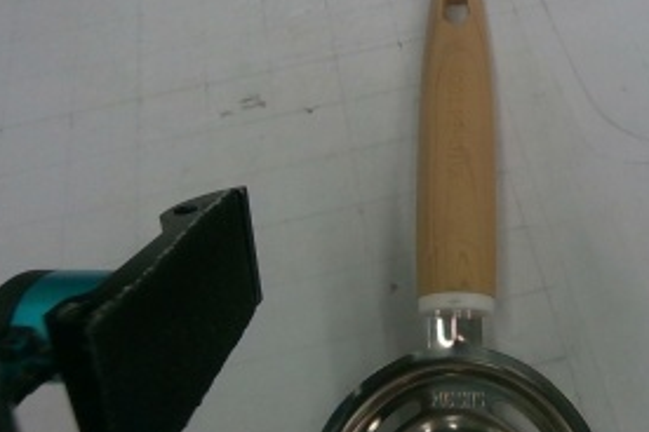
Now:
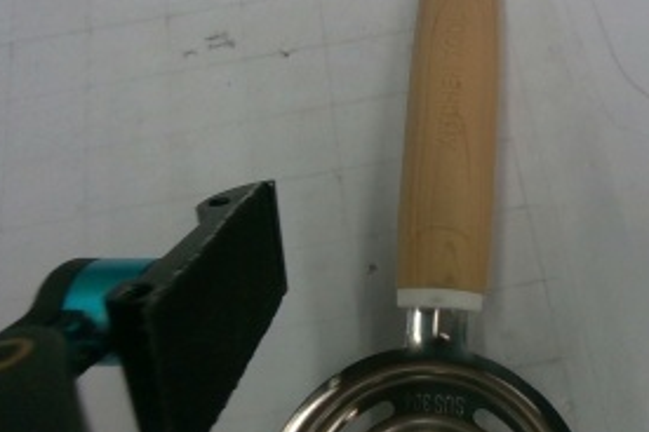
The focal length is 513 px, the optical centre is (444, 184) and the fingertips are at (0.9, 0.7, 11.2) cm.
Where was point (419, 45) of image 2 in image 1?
[425, 96]
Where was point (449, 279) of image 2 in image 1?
[464, 283]
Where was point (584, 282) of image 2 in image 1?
[581, 288]
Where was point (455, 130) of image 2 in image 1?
[461, 160]
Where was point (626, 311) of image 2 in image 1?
[620, 311]
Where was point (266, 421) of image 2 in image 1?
[304, 430]
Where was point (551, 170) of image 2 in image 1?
[544, 194]
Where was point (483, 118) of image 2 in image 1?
[483, 150]
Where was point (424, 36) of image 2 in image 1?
[429, 87]
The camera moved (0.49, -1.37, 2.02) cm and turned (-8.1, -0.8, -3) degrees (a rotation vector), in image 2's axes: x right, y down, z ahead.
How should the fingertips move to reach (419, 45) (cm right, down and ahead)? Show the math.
Match in image 1: (425, 96)
Lens distortion: small
Without the rotation = (425, 96) rotated by (8.1, 0.8, 3) degrees = (438, 18)
Parallax in y = 18 - 45 = -27 px
Pixels from centre = 18 - 184 = -166 px
Depth = (focal length * move down - pixels from centre * move ahead) / parallax = (513 * (-1.37) - (-166) * 2.02) / (-27) = (-702.81 - (-335.32)) / (-27) = -367.49 / (-27) = 13.6 cm
Right of the camera = (x - centre x) * depth / focal length = (419 - 444) * 13.6 / 513 = -0.7 cm
Down from the camera = (y - centre y) * depth / focal length = (45 - 184) * 13.6 / 513 = -3.7 cm
Offset = (right, down, depth) - fingertips = (-0.7, -3.7, 13.6) - (0.9, 0.7, 11.2) = (-1.6, -4.4, 2.4) cm
Between the fingers? no
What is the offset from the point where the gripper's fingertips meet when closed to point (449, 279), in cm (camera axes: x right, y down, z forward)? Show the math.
Match in image 1: (464, 283)
Lens distortion: small
Without the rotation = (464, 283) rotated by (8.1, 0.8, 3) degrees = (468, 210)
Parallax in y = 210 - 279 = -69 px
Pixels from centre = 210 - 184 = 26 px
Depth = (focal length * move down - pixels from centre * move ahead) / parallax = (513 * (-1.37) - 26 * 2.02) / (-69) = (-702.81 - 52.52) / (-69) = -755.33 / (-69) = 10.9 cm
Right of the camera = (x - centre x) * depth / focal length = (449 - 444) * 10.9 / 513 = 0.1 cm
Down from the camera = (y - centre y) * depth / focal length = (279 - 184) * 10.9 / 513 = 2.0 cm
Offset = (right, down, depth) - fingertips = (0.1, 2.0, 10.9) - (0.9, 0.7, 11.2) = (-0.8, 1.3, -0.3) cm
Between the fingers? maybe
